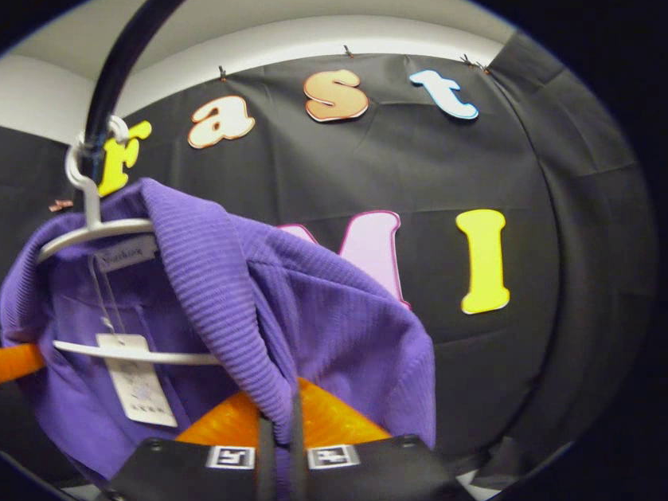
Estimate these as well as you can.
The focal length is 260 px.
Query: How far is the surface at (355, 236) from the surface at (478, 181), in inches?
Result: That's roughly 16.3 inches.
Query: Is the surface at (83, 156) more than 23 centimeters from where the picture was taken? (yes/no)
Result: No
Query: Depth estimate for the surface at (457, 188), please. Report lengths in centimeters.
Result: Estimated at 61.7 centimeters.
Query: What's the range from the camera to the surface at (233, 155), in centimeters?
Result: The depth is 65.0 centimeters.
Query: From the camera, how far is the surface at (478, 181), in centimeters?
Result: Estimated at 61.7 centimeters.
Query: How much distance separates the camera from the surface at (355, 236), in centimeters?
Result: Estimated at 60.7 centimeters.
